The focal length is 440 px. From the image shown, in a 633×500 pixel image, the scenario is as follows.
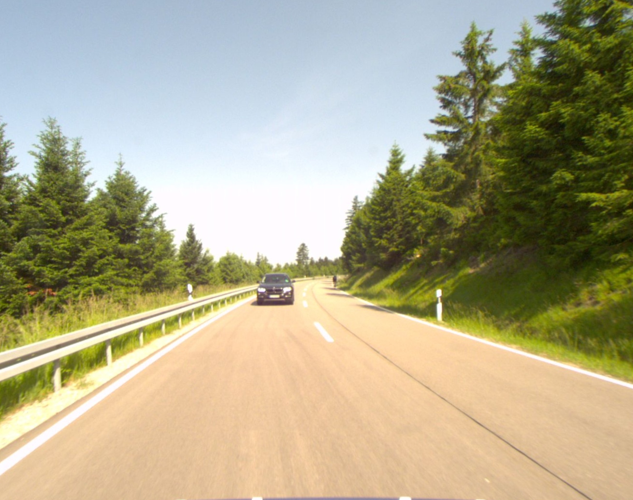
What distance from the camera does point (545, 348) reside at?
10390 millimetres

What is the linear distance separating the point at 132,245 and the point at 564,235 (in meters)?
19.2

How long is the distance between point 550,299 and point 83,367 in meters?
12.7

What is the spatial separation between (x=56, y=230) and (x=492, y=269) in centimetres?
2014

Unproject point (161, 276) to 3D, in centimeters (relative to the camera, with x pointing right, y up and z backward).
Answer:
(-901, -152, -2407)

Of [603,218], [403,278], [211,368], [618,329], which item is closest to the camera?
[211,368]

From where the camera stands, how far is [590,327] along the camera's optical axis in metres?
11.0

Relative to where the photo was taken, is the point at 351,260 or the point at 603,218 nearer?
the point at 603,218

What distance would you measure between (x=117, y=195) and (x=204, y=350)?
1807 cm

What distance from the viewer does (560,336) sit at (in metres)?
11.8

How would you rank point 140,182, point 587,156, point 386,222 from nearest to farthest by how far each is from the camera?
point 587,156 < point 140,182 < point 386,222

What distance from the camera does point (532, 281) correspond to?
15.5 m

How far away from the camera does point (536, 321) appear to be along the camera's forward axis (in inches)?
515

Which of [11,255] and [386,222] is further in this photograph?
[386,222]

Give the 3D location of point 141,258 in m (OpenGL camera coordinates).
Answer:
(-9.85, -0.47, -23.19)

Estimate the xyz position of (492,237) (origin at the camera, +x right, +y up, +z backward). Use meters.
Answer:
(8.16, 0.49, -22.55)

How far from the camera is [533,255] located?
17.8 m

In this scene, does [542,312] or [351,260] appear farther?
[351,260]

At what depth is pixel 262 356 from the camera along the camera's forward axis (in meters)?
8.89

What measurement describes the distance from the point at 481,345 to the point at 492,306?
19.6ft

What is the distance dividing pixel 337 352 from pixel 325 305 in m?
13.7

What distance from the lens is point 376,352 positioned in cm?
931

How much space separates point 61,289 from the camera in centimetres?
1971
